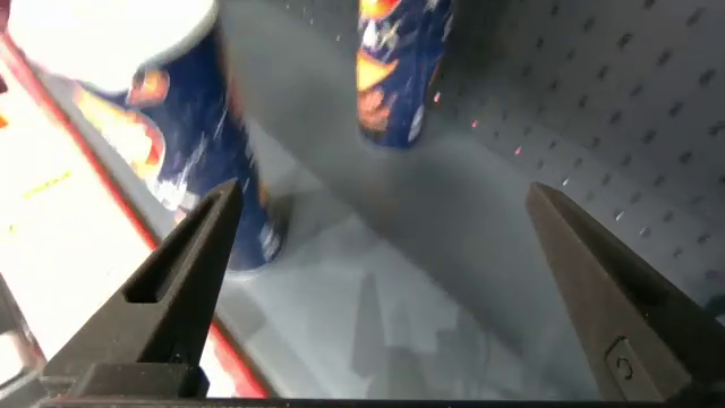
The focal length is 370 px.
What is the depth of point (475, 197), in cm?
34.9
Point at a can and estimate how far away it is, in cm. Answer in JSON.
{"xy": [403, 26], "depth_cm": 27.0}
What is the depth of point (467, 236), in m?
0.327
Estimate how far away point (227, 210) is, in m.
0.108
